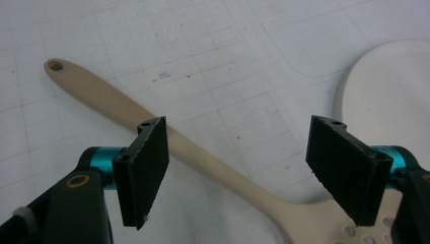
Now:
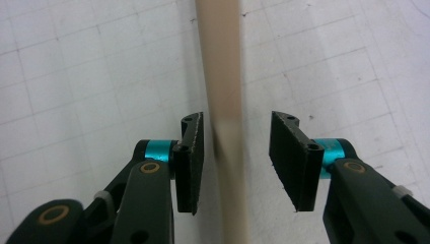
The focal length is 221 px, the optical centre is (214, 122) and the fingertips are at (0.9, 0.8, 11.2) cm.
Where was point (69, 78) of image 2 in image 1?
[61, 123]
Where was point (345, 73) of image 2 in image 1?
[257, 108]
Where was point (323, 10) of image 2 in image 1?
[239, 71]
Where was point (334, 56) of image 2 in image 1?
[248, 98]
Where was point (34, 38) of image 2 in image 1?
[37, 96]
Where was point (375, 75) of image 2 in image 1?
[276, 108]
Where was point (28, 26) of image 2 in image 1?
[33, 89]
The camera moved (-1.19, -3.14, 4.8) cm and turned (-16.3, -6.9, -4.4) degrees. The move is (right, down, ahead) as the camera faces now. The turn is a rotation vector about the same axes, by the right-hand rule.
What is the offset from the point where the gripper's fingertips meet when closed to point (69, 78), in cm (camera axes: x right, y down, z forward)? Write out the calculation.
Match in image 1: (61, 123)
Lens distortion: small
Without the rotation = (61, 123) rotated by (16.3, 6.9, 4.4) degrees = (94, 50)
Parallax in y = 50 - 78 = -28 px
Pixels from centre = 50 - 122 = -72 px
Depth = (focal length * move down - pixels from centre * move ahead) / parallax = (221 * (-3.14) - (-72) * 4.8) / (-28) = (-693.94 - (-345.6)) / (-28) = -348.34 / (-28) = 12.4 cm
Right of the camera = (x - centre x) * depth / focal length = (69 - 214) * 12.4 / 221 = -8.1 cm
Down from the camera = (y - centre y) * depth / focal length = (78 - 122) * 12.4 / 221 = -2.5 cm
Offset = (right, down, depth) - fingertips = (-8.1, -2.5, 12.4) - (0.9, 0.8, 11.2) = (-9.0, -3.3, 1.2) cm
Would closing now pinch that exact spot? no
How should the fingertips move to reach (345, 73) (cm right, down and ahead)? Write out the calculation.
Match in image 1: (257, 108)
Lens distortion: small
Without the rotation = (257, 108) rotated by (16.3, 6.9, 4.4) degrees = (293, 45)
Parallax in x = 293 - 345 = -52 px
Pixels from centre = 293 - 214 = 79 px
Depth = (focal length * move right - pixels from centre * move ahead) / parallax = (221 * (-1.19) - 79 * 4.8) / (-52) = (-262.99 - 379.2) / (-52) = -642.19 / (-52) = 12.3 cm
Right of the camera = (x - centre x) * depth / focal length = (345 - 214) * 12.3 / 221 = 7.3 cm
Down from the camera = (y - centre y) * depth / focal length = (73 - 122) * 12.3 / 221 = -2.7 cm
Offset = (right, down, depth) - fingertips = (7.3, -2.7, 12.3) - (0.9, 0.8, 11.2) = (6.4, -3.5, 1.1) cm
Would closing now pinch that exact spot? no
